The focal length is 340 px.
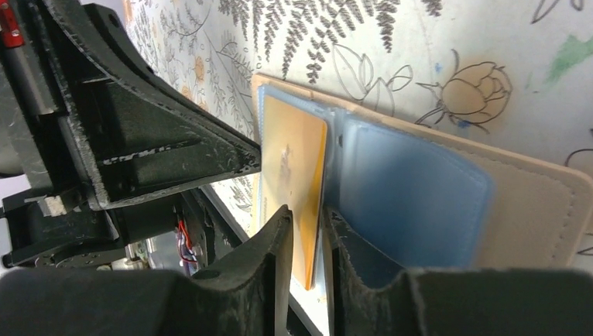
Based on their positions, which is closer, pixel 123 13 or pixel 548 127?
pixel 548 127

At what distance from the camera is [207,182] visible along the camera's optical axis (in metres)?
0.18

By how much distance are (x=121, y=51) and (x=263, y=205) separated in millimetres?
113

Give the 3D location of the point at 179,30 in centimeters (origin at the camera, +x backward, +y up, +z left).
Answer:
(-28.4, 11.5, 9.8)

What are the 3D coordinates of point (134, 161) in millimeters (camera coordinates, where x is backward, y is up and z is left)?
(-177, 3, 84)

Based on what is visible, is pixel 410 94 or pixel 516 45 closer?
pixel 516 45

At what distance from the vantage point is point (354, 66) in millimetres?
123

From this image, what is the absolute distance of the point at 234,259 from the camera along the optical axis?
0.09 metres

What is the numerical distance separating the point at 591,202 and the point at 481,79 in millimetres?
38

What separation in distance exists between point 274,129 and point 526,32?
113 millimetres

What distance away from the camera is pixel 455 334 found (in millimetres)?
29

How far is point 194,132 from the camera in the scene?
0.17 m

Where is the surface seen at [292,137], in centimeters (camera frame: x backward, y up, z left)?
(-15.5, 1.4, 0.2)

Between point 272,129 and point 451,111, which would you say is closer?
point 451,111

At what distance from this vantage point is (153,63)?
381 millimetres

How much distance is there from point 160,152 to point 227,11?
0.09 metres

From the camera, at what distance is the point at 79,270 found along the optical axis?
0.04 meters

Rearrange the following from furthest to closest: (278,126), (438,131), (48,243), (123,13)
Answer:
(123,13) → (48,243) → (278,126) → (438,131)

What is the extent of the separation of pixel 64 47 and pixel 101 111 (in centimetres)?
3.1

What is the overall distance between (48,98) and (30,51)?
0.066 feet

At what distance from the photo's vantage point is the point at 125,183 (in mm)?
177

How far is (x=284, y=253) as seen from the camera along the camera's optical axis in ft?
0.37

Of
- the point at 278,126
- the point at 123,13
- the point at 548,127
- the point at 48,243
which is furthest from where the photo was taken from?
the point at 123,13
